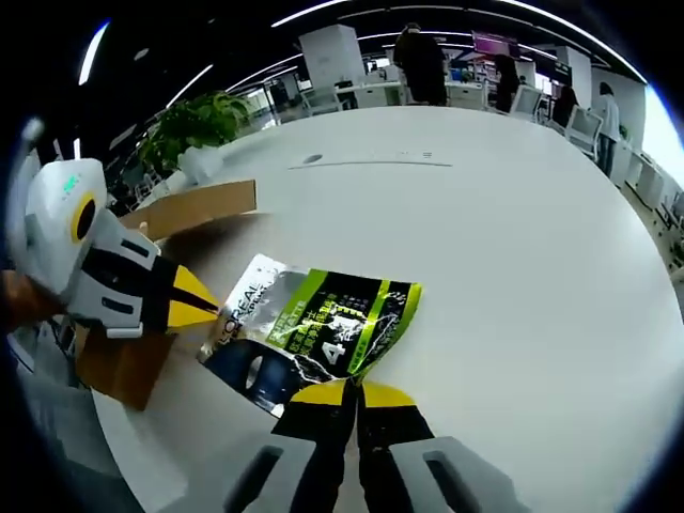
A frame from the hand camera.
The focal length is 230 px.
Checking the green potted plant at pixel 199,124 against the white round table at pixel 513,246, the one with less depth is the white round table.
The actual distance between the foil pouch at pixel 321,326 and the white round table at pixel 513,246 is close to 18.1 centimeters.
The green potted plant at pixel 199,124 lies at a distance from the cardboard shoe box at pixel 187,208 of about 51.5 centimeters.
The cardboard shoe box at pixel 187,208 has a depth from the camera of 17.5 centimeters.
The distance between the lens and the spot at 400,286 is 16.5 centimeters.
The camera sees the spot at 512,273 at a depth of 15.1 centimeters.
